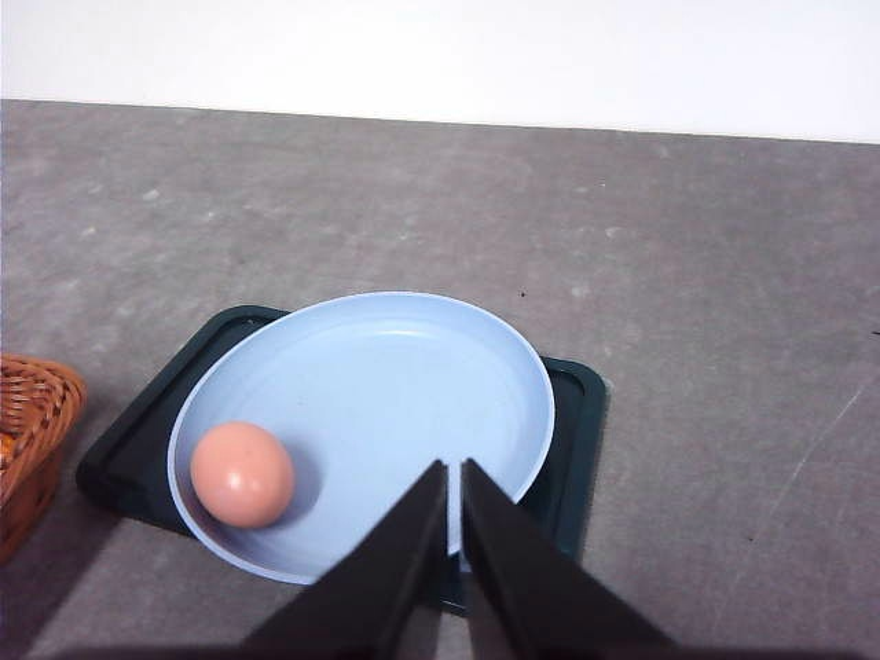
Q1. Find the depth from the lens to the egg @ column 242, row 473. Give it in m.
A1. 0.289 m.

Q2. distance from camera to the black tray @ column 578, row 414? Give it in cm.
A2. 35.3 cm.

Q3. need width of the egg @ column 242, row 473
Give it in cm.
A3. 4.9 cm.

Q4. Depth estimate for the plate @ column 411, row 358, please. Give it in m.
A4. 0.384 m.

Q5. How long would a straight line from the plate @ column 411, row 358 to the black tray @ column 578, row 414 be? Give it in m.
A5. 0.106 m.

